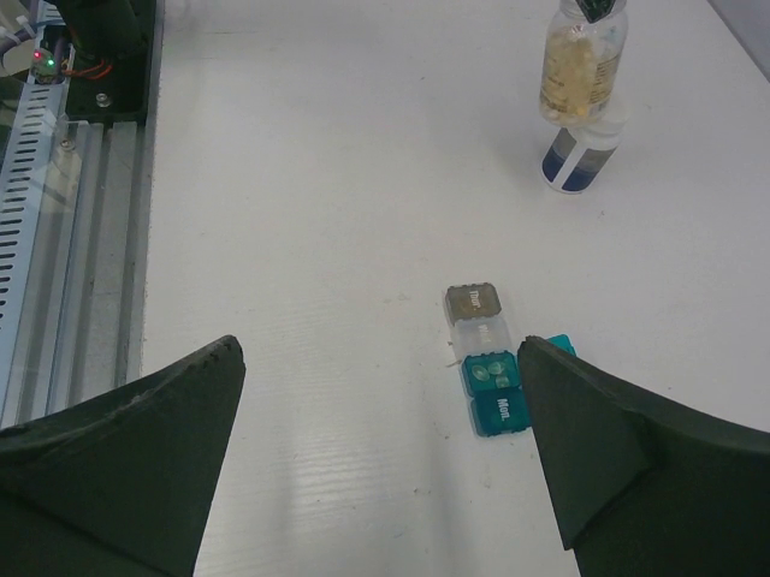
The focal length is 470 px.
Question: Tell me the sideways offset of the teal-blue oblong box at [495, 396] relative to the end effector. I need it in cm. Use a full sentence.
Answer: To line the gripper up with the teal-blue oblong box at [495, 396], it needs to move 7.8 cm to the right.

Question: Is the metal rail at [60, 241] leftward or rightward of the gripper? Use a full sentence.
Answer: In this image, the metal rail at [60, 241] sits on the gripper's left.

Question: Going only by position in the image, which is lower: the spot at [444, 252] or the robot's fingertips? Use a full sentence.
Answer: In the image, the robot's fingertips appear lower than the spot at [444, 252].

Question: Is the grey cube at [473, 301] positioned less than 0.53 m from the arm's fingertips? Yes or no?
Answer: yes

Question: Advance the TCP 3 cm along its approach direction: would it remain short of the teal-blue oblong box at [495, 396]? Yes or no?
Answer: yes

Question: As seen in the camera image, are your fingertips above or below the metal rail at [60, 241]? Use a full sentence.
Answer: The fingertips appear below the metal rail at [60, 241] in the camera image.

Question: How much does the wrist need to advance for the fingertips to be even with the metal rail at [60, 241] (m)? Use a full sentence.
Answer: Projected onto the approach axis, the distance from the fingertips to the metal rail at [60, 241] comes to 0.191 m.

